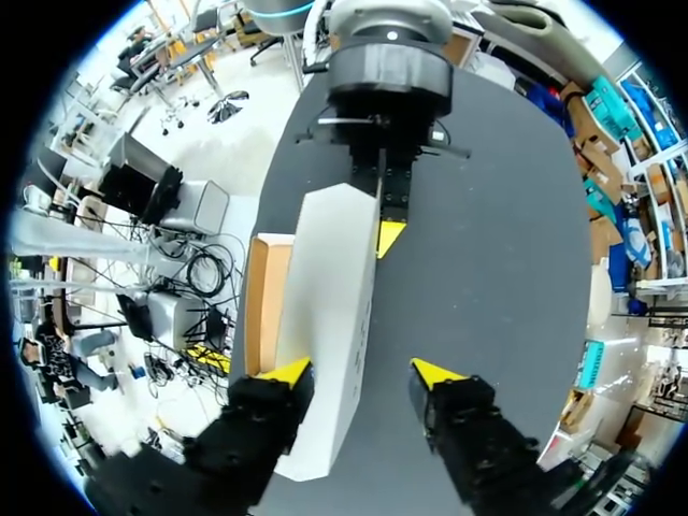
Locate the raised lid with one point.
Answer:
[334,312]

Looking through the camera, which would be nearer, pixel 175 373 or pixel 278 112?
pixel 175 373

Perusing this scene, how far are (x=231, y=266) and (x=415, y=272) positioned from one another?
0.93 m

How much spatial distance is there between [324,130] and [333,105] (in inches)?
1.55

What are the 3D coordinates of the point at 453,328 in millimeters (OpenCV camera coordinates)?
(134, 76, 295)

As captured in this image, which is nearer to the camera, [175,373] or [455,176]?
[455,176]

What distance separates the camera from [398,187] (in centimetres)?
15.8

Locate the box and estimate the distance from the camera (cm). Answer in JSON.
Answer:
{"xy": [270, 296], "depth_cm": 29.1}

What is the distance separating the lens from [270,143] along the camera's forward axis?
111.9 cm

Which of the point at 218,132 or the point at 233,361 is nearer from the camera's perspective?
the point at 233,361

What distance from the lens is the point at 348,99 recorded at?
8.9 cm

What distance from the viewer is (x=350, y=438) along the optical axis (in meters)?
0.28

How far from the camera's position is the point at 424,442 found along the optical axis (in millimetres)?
281

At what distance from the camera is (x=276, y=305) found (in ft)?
0.96

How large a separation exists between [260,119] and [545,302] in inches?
66.68

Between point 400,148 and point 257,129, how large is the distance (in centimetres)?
147.7

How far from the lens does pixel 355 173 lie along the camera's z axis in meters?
0.16

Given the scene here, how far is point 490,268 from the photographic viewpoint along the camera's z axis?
0.993ft

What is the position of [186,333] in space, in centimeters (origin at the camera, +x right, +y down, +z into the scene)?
(-78.6, 26.8, 78.4)
